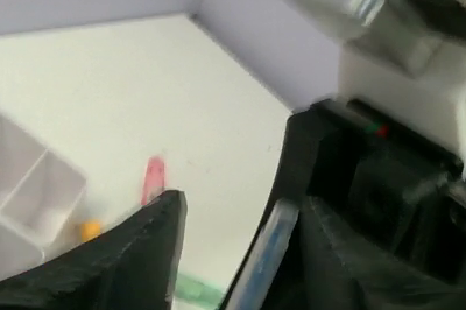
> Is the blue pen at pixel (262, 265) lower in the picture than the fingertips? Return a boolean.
True
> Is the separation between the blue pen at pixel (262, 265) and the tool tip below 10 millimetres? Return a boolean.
False
